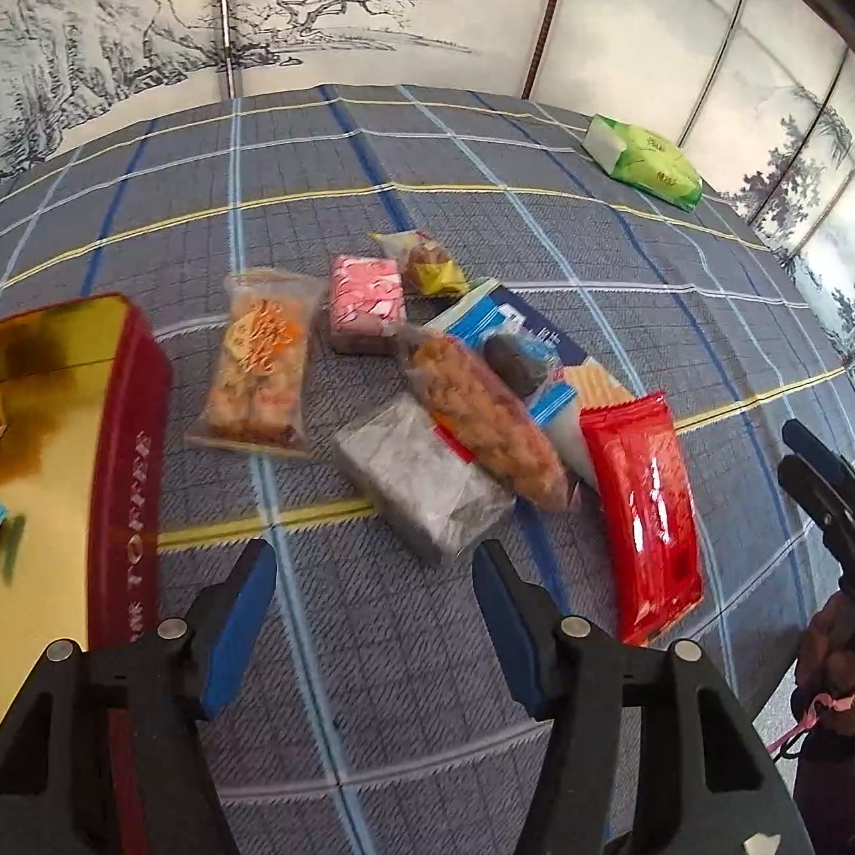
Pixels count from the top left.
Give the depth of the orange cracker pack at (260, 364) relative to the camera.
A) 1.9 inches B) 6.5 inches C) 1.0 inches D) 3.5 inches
B

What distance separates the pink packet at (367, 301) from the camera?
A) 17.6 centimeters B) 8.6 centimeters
A

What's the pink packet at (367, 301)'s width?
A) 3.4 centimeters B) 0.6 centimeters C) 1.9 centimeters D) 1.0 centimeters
A

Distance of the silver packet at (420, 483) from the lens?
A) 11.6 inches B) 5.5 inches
B

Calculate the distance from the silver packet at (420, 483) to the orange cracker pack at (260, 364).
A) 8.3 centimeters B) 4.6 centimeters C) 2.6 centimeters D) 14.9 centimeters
A

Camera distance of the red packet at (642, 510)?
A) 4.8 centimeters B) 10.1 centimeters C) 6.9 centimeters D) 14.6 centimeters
D

